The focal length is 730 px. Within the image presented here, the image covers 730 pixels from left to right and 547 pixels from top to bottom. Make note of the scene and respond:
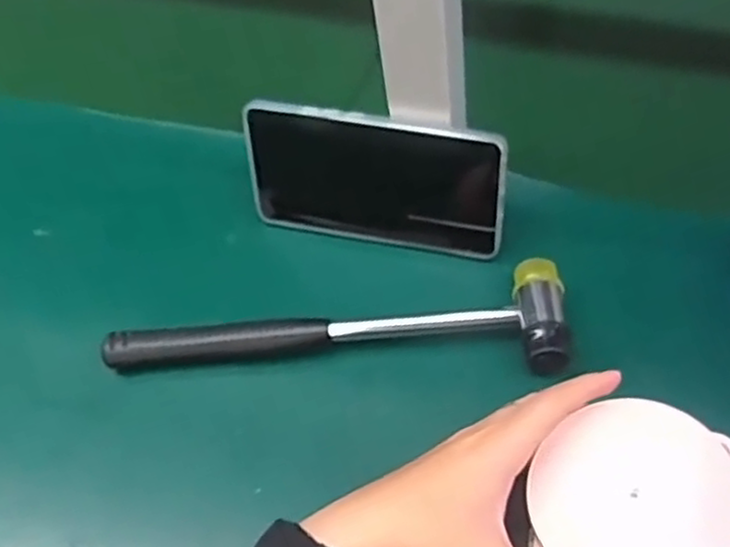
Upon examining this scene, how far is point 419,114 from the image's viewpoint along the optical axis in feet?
1.527

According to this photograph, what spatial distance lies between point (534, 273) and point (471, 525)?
18.9cm

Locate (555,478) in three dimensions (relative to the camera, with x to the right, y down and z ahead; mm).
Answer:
(90, 98, 329)

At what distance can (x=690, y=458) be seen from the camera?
0.325 m

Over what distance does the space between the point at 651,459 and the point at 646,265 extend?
7.32 inches

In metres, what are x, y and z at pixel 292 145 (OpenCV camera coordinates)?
(-0.070, -0.128, 0.851)

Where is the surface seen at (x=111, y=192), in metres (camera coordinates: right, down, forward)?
(-0.197, -0.057, 0.665)

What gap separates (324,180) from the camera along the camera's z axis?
0.853m

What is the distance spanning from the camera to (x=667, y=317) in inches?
18.26

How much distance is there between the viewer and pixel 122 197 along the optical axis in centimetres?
66.5

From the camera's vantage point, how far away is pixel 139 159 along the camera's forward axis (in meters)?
0.656

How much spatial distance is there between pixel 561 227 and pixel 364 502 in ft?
0.886

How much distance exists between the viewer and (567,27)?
84.4 cm

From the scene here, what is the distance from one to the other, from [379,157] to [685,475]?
559 mm

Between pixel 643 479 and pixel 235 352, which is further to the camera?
pixel 235 352

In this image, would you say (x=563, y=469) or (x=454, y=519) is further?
(x=563, y=469)

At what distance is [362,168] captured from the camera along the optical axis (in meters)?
0.832

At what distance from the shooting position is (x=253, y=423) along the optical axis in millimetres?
669

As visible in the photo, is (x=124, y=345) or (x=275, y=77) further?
(x=275, y=77)

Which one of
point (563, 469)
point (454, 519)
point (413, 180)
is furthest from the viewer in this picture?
point (413, 180)

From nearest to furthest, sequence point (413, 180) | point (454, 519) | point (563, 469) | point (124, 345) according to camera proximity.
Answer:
point (454, 519) → point (563, 469) → point (124, 345) → point (413, 180)

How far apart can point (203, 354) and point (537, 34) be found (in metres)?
0.591

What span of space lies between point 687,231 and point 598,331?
0.289 feet
